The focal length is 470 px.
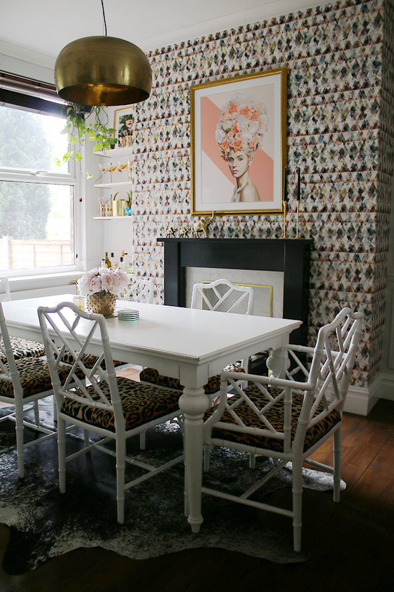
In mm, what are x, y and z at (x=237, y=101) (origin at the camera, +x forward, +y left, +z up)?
(3770, -323, 1553)

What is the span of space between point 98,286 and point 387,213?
2.23m

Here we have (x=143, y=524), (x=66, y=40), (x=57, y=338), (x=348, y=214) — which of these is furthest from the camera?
(x=66, y=40)

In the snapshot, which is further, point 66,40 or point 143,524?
point 66,40

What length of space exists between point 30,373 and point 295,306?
191cm

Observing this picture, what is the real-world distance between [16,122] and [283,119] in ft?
8.66

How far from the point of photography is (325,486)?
2330 millimetres

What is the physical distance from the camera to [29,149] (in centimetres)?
474

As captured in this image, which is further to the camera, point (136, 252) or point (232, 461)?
point (136, 252)

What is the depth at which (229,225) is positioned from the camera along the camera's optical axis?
3.96m

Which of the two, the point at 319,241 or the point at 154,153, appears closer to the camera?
the point at 319,241

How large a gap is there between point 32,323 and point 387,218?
259 centimetres

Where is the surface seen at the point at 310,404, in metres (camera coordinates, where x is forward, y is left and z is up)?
(1.69, -0.41, -0.39)

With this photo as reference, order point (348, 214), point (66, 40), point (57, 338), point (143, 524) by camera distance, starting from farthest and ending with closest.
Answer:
point (66, 40) > point (348, 214) > point (57, 338) > point (143, 524)

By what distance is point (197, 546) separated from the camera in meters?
1.85

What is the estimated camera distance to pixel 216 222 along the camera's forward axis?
13.2ft

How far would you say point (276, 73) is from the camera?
11.6 ft

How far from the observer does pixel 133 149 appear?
4.50 meters

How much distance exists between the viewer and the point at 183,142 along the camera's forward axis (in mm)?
4137

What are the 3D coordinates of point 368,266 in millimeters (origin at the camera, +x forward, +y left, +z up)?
(3262, -1191, 206)

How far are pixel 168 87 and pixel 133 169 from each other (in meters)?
0.81

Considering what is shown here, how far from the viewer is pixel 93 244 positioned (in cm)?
541

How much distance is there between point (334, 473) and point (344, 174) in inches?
81.5
